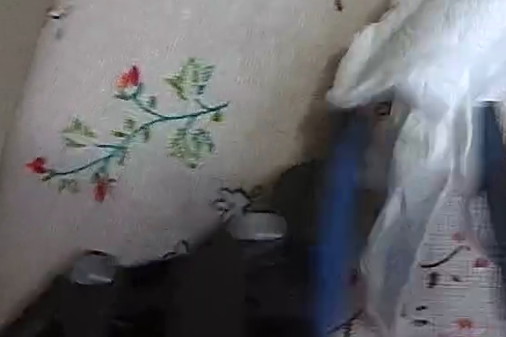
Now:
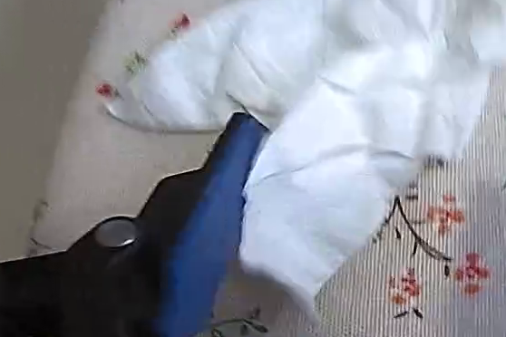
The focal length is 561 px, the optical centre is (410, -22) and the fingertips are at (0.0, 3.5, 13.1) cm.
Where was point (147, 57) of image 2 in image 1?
[86, 122]
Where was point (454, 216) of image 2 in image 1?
out of view
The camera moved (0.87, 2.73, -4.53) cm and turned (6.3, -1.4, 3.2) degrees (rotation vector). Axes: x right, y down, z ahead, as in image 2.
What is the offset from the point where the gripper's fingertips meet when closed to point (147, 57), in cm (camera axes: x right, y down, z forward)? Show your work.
Match in image 1: (86, 122)
Lens distortion: too large to triangulate
Depth ≈ 15.9 cm
Right of the camera ≈ -8.2 cm
Down from the camera ≈ 2.5 cm
Offset = (right, down, depth) - fingertips = (-8.2, 2.5, 15.9) - (0.0, 3.5, 13.1) = (-8.2, -1.0, 2.8) cm
Is that point where the fingertips would close? no
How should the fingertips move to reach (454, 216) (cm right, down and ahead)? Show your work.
Match in image 1: out of view, so can't triangulate
Depth ≈ 13.9 cm
Right of the camera ≈ 1.2 cm
Down from the camera ≈ 6.3 cm
Offset = (right, down, depth) - fingertips = (1.2, 6.3, 13.9) - (0.0, 3.5, 13.1) = (1.2, 2.8, 0.8) cm
Is that point where the fingertips would close? no
